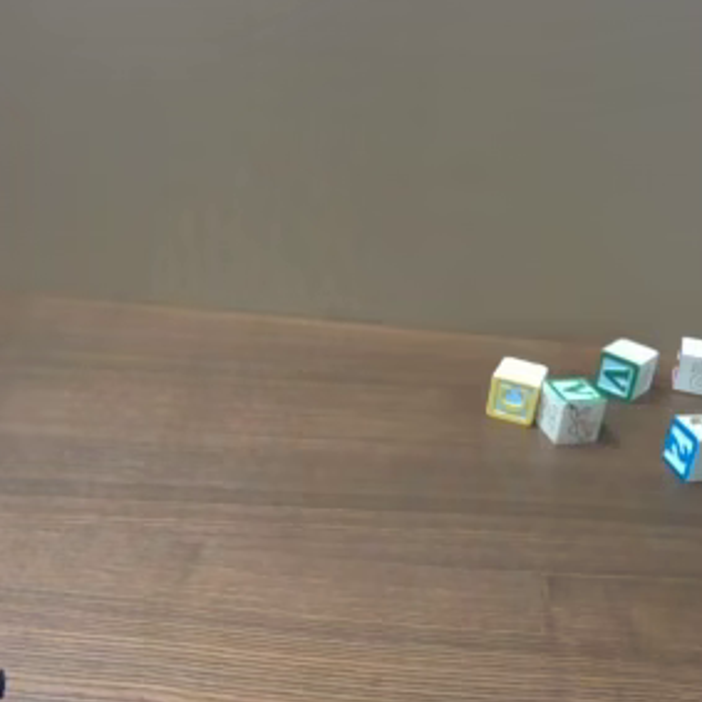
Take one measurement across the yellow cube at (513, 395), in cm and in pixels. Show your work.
Physical span ≈ 4.0 cm
Edge pixels: (507, 421), (523, 361)
Span in pixels = √((523 − 507)² + (421 − 361)²) = 62 px
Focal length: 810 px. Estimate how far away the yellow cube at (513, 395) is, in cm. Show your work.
Depth = focal length × physical span / span in pixels = 810 × 4.0 / 62 = 52.3 cm
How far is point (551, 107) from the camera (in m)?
0.554
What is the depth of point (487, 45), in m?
0.535
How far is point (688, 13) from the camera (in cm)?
52.1
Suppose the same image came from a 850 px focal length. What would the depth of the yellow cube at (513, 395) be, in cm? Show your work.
Depth = focal length × physical span / span in pixels = 850 × 4.0 / 62 = 54.8 cm
